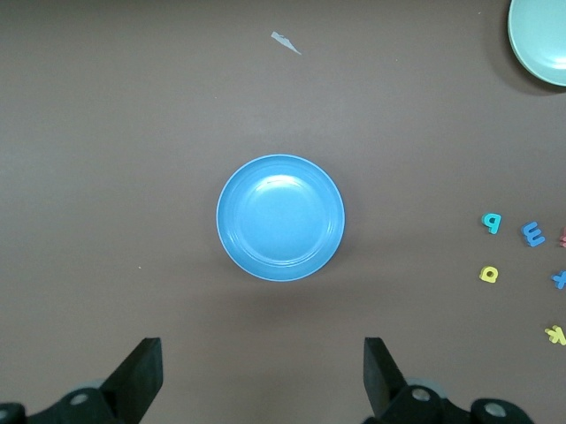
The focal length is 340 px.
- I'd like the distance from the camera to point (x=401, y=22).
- about 519 millimetres
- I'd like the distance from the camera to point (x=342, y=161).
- about 543 millimetres
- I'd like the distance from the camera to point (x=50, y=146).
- about 555 millimetres
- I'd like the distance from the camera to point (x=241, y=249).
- about 552 millimetres
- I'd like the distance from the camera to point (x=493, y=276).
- about 548 millimetres
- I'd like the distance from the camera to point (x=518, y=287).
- about 554 millimetres
